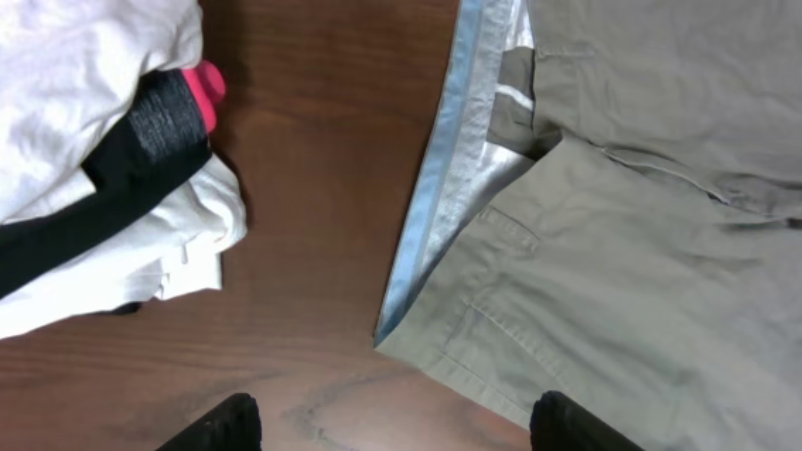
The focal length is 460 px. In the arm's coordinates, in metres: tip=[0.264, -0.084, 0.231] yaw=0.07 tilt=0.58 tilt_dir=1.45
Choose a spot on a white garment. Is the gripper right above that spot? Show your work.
White garment: pixel (157, 260)
Going straight down, the gripper lands at: (354, 335)
Error right in the picture ≈ -0.128 m
Error up in the picture ≈ 0.048 m
Picture right, in the arm's axes = (cos(yaw), sin(yaw)) = (cos(0.07), sin(0.07)) = (0.998, 0.070)
Picture up, in the arm's axes = (-sin(yaw), cos(yaw)) = (-0.070, 0.998)
Move = error right × picture right + error up × picture up = -0.128 × (0.998, 0.070) + 0.048 × (-0.070, 0.998) = (-0.131, 0.039) m
Target = tip + move = (0.264, -0.084) + (-0.131, 0.039) = (0.133, -0.045) m
Distance to move = √((-0.131)² + 0.039²) = 0.137 m
Lined up (within 0.02 m)? 0.137 ≥ 0.02, so no
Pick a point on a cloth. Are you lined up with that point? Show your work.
Cloth: pixel (47, 61)
Going straight down, the gripper lands at: (354, 335)
Error right in the picture ≈ -0.150 m
Error up in the picture ≈ 0.133 m
Picture right, in the arm's axes = (cos(yaw), sin(yaw)) = (cos(0.07), sin(0.07)) = (0.998, 0.070)
Picture up, in the arm's axes = (-sin(yaw), cos(yaw)) = (-0.070, 0.998)
Move = error right × picture right + error up × picture up = -0.150 × (0.998, 0.070) + 0.133 × (-0.070, 0.998) = (-0.159, 0.122) m
Target = tip + move = (0.264, -0.084) + (-0.159, 0.122) = (0.105, 0.038) m
Distance to move = √((-0.159)² + 0.122²) = 0.200 m
Lined up (within 0.02 m)? 0.200 ≥ 0.02, so no
